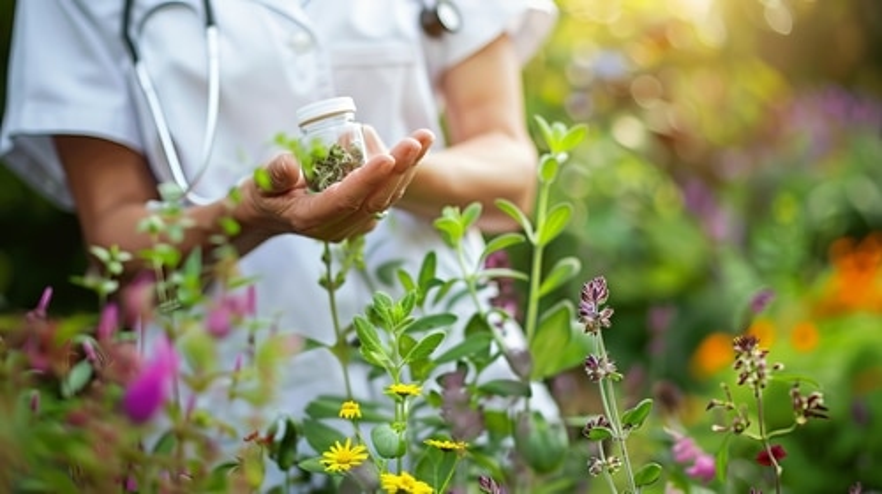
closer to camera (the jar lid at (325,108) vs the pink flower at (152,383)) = pink flower
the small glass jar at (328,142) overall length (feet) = 0.2
